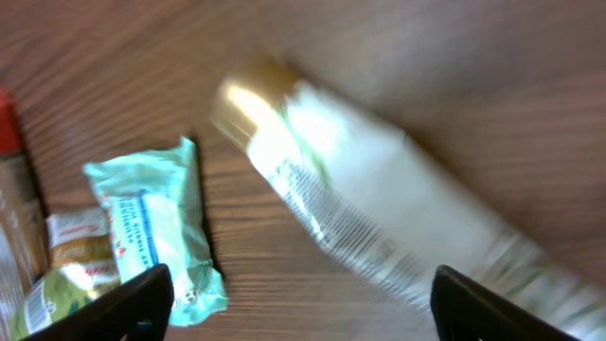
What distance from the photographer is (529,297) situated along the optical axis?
0.474 ft

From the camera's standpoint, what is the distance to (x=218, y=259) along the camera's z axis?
0.222 meters

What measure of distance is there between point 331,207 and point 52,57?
241 millimetres

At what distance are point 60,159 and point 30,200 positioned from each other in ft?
0.149

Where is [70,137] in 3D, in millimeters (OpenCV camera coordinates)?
(-183, -25, 242)

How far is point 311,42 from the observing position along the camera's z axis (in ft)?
0.559

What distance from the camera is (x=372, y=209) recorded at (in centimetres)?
14.5

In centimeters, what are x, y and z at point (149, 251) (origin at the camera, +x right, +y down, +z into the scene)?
(-9.5, 5.2, 19.2)

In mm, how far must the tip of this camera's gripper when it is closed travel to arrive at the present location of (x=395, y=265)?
69

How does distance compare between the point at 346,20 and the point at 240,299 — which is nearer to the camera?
the point at 346,20

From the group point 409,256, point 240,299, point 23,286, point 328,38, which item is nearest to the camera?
point 409,256

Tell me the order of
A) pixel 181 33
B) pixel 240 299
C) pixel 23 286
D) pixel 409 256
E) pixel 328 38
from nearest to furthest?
pixel 409 256 → pixel 328 38 → pixel 181 33 → pixel 240 299 → pixel 23 286

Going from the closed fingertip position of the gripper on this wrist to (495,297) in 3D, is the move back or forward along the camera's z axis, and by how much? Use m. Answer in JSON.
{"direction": "back", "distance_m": 0.024}

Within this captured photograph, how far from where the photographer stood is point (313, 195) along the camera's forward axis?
0.491ft

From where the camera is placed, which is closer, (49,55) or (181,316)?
(181,316)

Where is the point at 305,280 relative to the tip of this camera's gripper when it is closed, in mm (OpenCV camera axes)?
(4, 40, 110)

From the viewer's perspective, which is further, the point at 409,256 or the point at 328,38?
the point at 328,38

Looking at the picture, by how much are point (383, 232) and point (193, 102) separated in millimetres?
143

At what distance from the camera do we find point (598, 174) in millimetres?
144

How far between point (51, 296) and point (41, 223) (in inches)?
3.01

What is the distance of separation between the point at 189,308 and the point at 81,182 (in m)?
0.140

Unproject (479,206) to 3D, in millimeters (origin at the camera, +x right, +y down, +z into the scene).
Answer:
(95, 19, 161)

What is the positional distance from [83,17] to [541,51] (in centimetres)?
27.8

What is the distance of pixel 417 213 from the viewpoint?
14.4 cm

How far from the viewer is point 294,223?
0.198 metres

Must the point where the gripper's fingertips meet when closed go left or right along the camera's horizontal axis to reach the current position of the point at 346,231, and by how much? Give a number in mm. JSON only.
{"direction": "right", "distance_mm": 22}

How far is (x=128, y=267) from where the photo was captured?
19.7 cm
